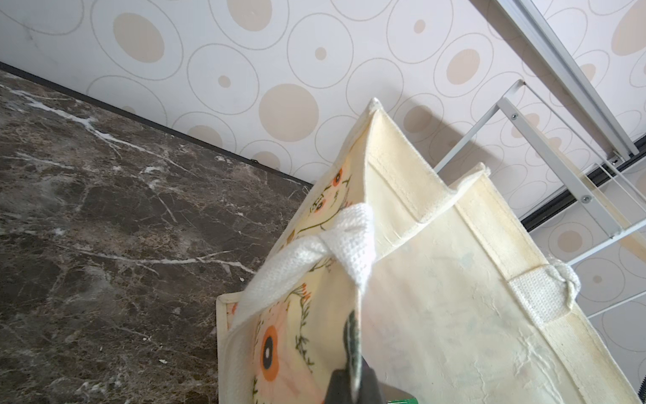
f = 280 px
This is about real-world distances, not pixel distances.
Q1. Between the spot at pixel 47,280 and the spot at pixel 429,310, what's the distance? A rough figure will do. Don't use digits.
A1. thirty-six centimetres

Q2. Would the spot at pixel 310,102 be more than 80 centimetres from the camera in this shot? Write 1 for yes and 0 for no.
A2. 0

Q3. i need the depth for the spot at pixel 429,310
A rough figure will do. Don't use digits.
A3. twenty-six centimetres

